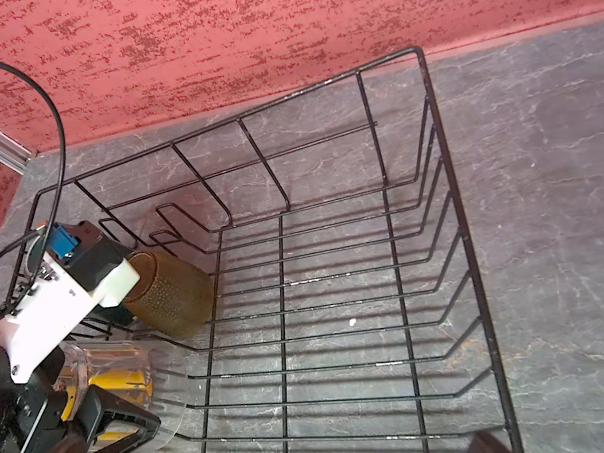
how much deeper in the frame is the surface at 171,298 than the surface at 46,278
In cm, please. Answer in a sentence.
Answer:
How much farther the surface at 171,298 is than the surface at 46,278 from the camera: 10.2 centimeters.
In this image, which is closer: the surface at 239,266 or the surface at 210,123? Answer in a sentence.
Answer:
Between the surface at 239,266 and the surface at 210,123, the one more in the foreground is the surface at 239,266.
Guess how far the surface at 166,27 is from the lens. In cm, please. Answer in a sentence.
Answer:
The surface at 166,27 lies at roughly 47.4 centimeters from the camera.
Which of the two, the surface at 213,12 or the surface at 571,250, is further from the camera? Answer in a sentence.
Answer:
Of the surface at 213,12 and the surface at 571,250, the more distant from the viewpoint is the surface at 213,12.
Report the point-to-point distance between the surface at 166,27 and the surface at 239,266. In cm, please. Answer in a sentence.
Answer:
The segment joining the surface at 166,27 and the surface at 239,266 has a length of 29.2 centimeters.
